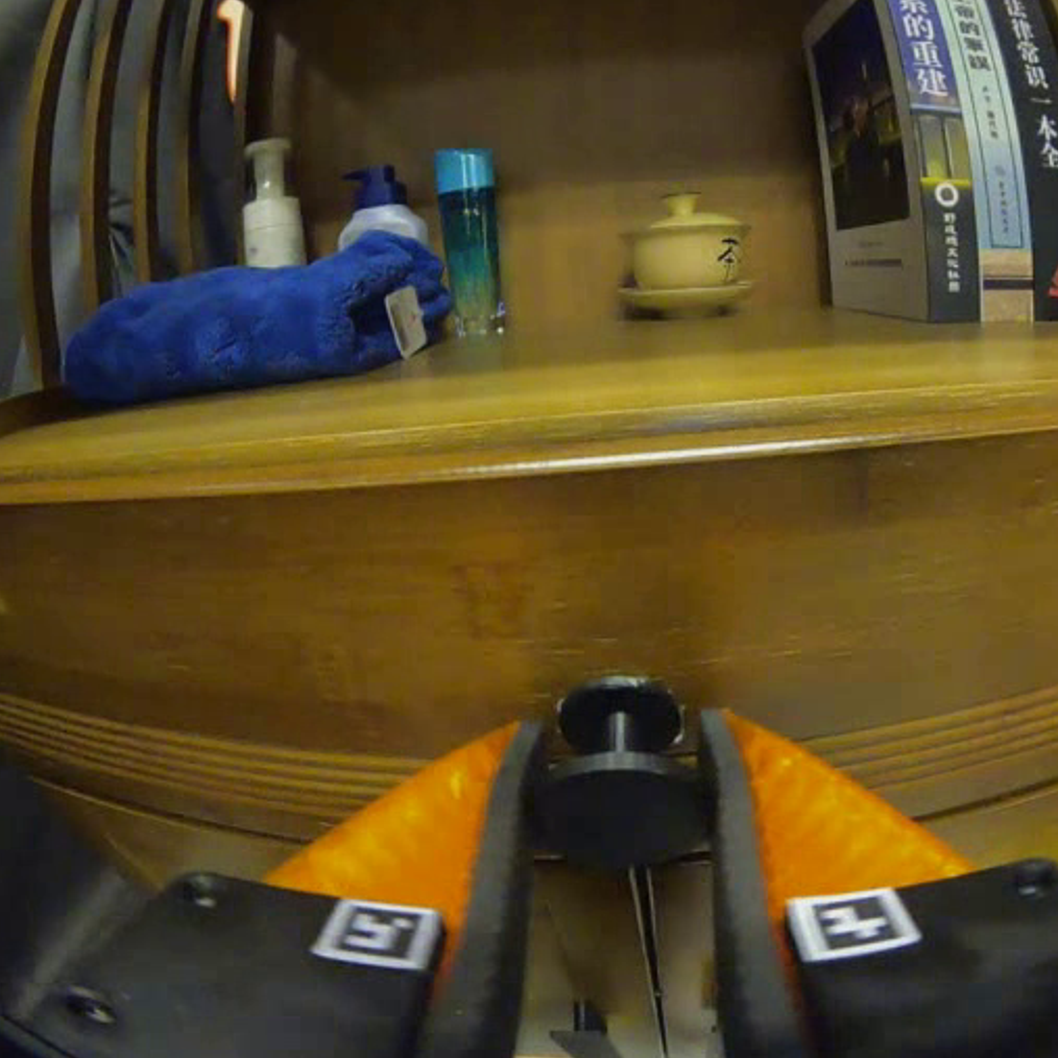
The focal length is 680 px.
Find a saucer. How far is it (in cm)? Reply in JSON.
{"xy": [698, 299], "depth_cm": 39.4}
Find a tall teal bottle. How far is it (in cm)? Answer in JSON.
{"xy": [466, 199], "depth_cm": 40.7}
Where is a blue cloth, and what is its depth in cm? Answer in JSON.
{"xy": [226, 330], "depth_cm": 24.7}
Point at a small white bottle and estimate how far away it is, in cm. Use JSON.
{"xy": [272, 220], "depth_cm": 41.3}
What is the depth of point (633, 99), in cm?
44.0
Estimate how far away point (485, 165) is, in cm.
40.5
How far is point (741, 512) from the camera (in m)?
0.138
